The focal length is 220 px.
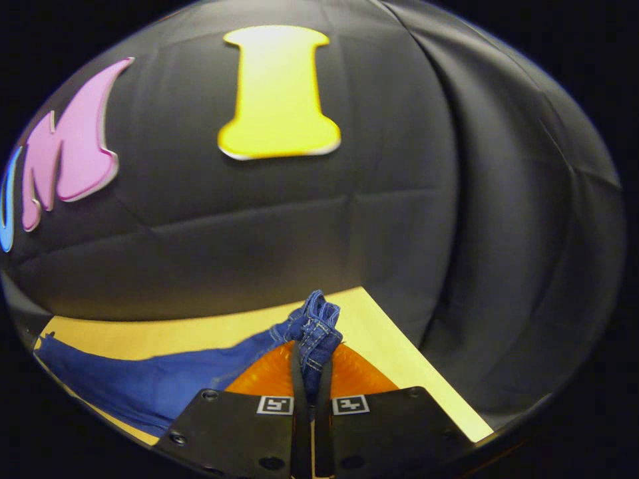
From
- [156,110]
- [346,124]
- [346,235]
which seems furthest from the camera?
[346,235]

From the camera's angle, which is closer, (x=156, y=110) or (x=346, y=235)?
(x=156, y=110)

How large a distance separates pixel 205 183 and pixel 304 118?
0.150 meters

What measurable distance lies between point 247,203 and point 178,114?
0.521 feet

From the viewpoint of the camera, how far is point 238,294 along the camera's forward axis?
0.329 meters

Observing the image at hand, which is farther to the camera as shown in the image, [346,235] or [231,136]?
[346,235]

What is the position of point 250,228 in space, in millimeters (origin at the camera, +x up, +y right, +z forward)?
(17, -91, 273)

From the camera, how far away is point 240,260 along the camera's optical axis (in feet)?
0.975

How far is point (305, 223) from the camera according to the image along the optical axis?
29.3 centimetres

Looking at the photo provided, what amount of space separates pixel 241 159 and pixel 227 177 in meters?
0.030

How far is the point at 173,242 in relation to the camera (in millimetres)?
244

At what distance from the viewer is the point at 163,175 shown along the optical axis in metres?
0.193

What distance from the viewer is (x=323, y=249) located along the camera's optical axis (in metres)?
0.331

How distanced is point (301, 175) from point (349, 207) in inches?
3.42

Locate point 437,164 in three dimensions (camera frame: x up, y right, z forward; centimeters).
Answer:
(14.9, 20.8, 31.3)

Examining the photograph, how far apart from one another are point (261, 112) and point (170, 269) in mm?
281

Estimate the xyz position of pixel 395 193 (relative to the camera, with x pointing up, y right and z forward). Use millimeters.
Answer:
(82, 119, 313)

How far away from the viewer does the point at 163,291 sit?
0.280 metres

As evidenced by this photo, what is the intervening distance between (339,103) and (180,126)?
0.195m

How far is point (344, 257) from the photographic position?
1.157ft

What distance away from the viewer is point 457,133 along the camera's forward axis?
0.310m

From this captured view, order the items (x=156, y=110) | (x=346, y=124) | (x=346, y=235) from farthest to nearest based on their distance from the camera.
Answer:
(x=346, y=235) > (x=346, y=124) > (x=156, y=110)

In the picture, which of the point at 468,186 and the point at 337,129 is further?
the point at 468,186
